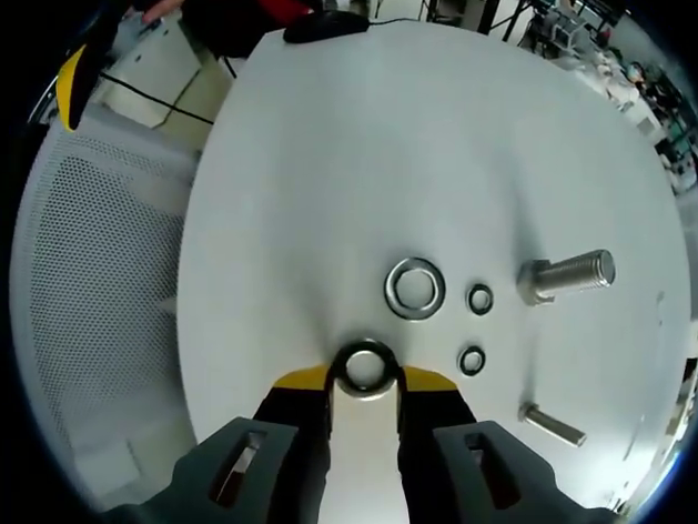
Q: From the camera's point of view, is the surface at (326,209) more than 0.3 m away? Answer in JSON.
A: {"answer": false}
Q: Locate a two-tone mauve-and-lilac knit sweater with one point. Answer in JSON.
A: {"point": null}
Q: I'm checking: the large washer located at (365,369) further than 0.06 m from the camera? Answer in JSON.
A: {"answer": true}
